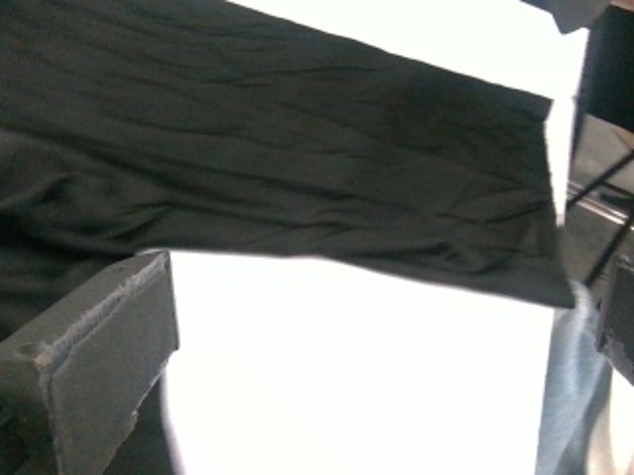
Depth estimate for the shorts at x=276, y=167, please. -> It's 23.3 cm away.
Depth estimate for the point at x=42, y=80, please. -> It's 24.3 cm away.
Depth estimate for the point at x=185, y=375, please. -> It's 16.8 cm away.
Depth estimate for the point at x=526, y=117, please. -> It's 29.8 cm away.
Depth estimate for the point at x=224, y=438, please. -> It's 15.7 cm away.
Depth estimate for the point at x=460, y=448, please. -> It's 16.6 cm away.
